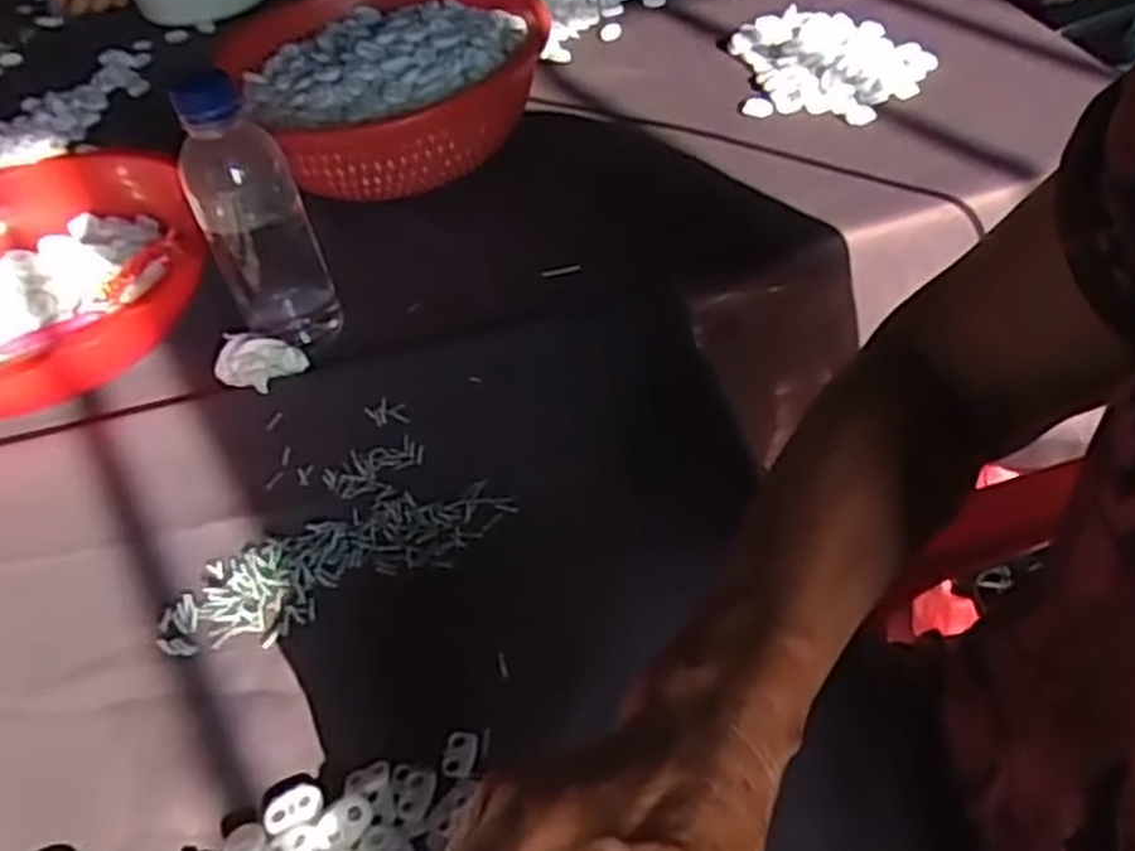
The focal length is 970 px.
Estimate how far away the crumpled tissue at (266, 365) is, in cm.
58.2
